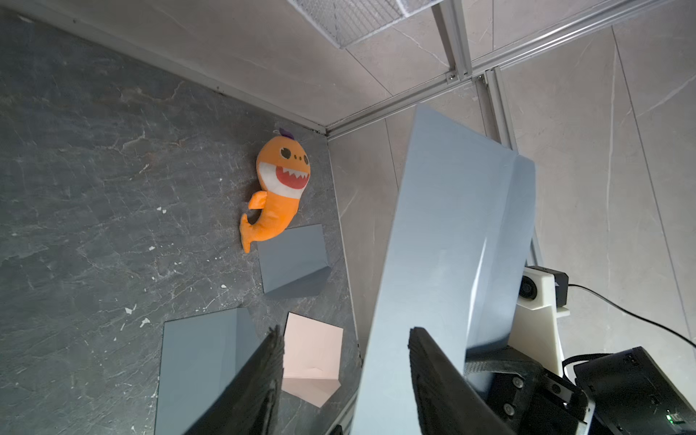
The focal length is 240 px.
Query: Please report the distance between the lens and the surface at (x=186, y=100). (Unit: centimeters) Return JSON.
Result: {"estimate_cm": 41.8}
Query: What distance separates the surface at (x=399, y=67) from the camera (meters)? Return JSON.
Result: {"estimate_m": 0.577}
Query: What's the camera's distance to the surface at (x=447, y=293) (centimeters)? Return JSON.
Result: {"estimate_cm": 17.3}
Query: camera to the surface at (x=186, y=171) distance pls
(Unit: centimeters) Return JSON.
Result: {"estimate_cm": 39.6}
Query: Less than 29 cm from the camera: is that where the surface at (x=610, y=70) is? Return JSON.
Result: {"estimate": false}
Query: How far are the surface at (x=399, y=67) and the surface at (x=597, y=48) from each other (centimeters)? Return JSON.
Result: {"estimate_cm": 40.9}
